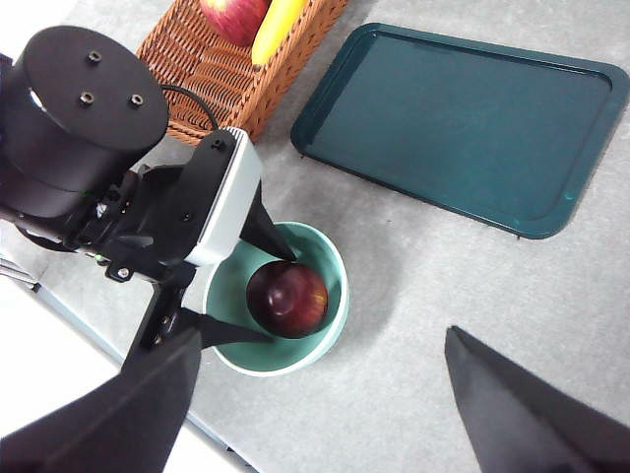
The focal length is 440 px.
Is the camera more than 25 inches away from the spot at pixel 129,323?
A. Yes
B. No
B. No
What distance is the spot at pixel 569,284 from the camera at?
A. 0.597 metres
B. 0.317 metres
B. 0.317 metres
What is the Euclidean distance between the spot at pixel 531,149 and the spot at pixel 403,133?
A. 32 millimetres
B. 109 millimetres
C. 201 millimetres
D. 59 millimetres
B. 109 millimetres
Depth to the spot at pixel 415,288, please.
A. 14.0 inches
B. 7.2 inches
A. 14.0 inches
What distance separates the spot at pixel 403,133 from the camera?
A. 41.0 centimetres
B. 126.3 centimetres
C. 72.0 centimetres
A. 41.0 centimetres
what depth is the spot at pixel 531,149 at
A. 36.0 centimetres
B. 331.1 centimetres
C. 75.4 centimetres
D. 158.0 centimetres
A. 36.0 centimetres
